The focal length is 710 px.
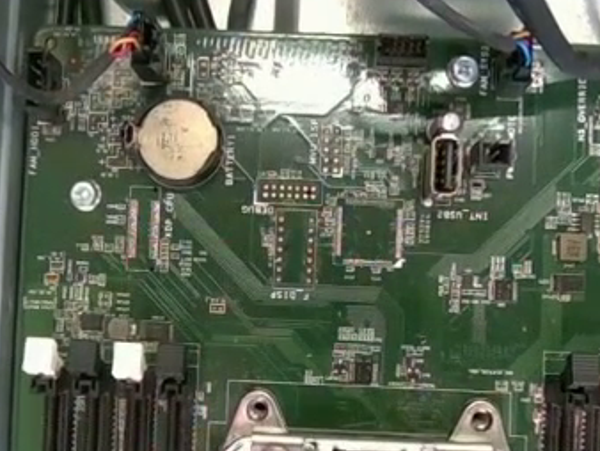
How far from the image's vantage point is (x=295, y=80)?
7.24 inches

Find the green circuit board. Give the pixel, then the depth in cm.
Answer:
(323, 340), 17.6 cm

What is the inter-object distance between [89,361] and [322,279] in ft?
0.195

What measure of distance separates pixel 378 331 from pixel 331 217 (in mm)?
31

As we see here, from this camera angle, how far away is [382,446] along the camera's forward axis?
0.549 ft

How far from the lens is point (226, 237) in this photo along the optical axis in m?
0.179

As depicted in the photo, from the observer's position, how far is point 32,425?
172 mm

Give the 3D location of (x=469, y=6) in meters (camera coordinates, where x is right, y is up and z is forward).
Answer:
(0.047, 0.060, 0.199)

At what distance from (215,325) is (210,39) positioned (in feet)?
0.240

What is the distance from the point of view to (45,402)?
17.1cm

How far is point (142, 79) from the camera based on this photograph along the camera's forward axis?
0.183 m

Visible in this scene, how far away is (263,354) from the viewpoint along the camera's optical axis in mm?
176

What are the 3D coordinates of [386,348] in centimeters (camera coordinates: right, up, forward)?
(2.2, -3.1, 17.5)

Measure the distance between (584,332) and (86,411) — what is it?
4.97 inches

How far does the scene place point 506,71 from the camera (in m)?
0.171
